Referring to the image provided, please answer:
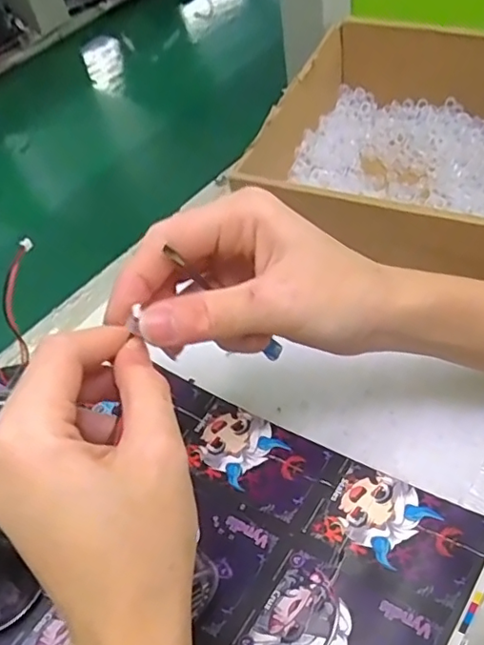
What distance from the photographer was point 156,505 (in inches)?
6.93

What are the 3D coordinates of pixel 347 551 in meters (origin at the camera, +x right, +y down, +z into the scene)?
(0.051, 0.113, 0.255)

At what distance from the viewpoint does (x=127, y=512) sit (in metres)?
0.171

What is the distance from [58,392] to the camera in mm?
187

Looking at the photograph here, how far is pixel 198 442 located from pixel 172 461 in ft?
0.440

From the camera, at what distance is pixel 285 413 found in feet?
1.053

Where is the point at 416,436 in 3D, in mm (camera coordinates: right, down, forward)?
(96, 63, 292)

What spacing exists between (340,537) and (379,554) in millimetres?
21

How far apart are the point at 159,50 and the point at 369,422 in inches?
27.04

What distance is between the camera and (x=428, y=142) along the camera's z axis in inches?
18.39

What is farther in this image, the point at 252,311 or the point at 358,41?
the point at 358,41

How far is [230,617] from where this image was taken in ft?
0.807

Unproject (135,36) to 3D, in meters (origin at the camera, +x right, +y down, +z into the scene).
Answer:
(-0.122, -0.331, 0.826)

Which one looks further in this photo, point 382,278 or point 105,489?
point 382,278

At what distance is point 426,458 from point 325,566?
0.267ft

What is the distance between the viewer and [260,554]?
0.265 meters

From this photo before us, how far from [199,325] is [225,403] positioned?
120 millimetres

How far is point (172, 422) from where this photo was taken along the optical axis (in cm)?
19.6

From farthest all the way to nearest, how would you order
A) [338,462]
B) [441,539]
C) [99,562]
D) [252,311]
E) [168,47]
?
[168,47], [338,462], [441,539], [252,311], [99,562]

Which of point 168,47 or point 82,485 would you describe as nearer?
point 82,485

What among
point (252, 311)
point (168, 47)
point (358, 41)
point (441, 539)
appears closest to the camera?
point (252, 311)

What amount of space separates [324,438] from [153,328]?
127mm

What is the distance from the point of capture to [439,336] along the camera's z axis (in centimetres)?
25.1
